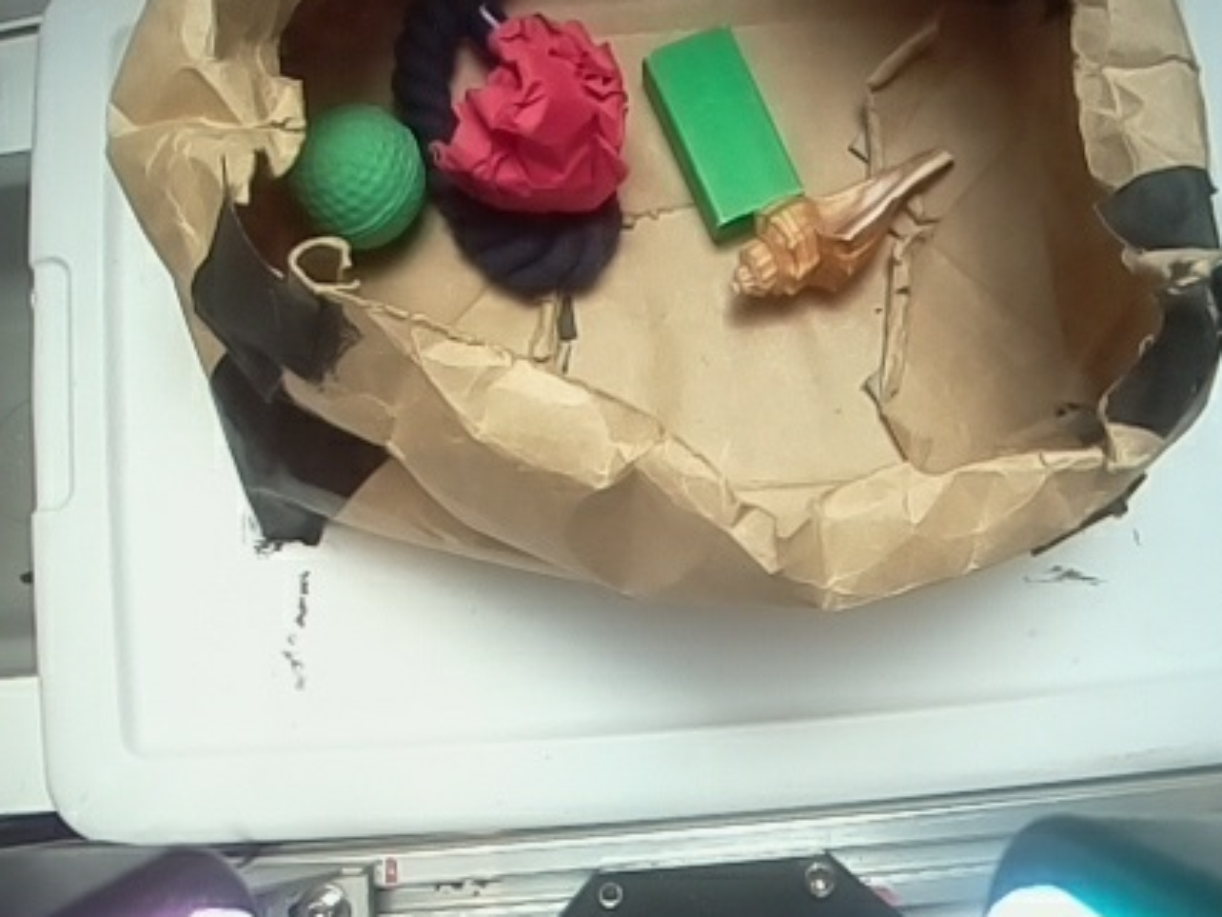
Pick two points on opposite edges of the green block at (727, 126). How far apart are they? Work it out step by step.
True size ≈ 3.1 cm
Edge pixels: (676, 150), (767, 109)
Size in pixels = √((767 - 676)² + (150 - 109)²) = 100 px
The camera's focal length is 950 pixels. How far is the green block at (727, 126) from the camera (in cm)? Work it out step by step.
Depth = focal length × true size / size in pixels = 950 × 3.1 / 100 = 29.4 cm
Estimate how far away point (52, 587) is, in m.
0.296
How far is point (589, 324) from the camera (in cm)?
29.4
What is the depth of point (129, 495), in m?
0.299
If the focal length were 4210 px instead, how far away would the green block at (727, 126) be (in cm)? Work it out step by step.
Depth = focal length × true size / size in pixels = 4210 × 3.1 / 100 = 130.5 cm
